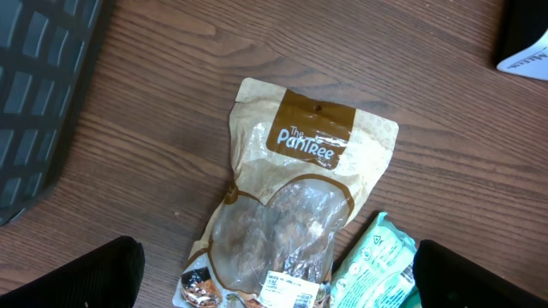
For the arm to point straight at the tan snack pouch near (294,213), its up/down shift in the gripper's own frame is 8.4 centimeters down.
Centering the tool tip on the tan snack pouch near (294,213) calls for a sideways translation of 1.8 centimeters to the right.
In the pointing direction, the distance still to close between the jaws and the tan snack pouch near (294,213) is 12.9 centimeters.
